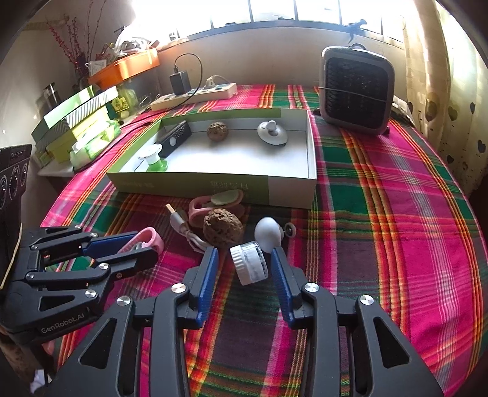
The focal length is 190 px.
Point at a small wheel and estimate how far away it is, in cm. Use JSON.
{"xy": [290, 231], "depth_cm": 14.5}
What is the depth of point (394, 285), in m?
0.097
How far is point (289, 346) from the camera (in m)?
0.090
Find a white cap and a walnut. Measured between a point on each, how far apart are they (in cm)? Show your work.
White cap: at (248, 258), depth ~ 10.9 cm
Walnut: at (222, 228), depth ~ 12.8 cm
Offset in the image plane ~ 2.3 cm
Depth offset = 12.8 - 10.9 = 1.9 cm
Straight-line distance = sqrt(offset in the image plane**2 + depth offset**2) = sqrt(2.3**2 + 1.9**2) = 3.0 cm
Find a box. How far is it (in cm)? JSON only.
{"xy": [277, 183], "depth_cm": 14.2}
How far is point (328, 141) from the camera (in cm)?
22.4
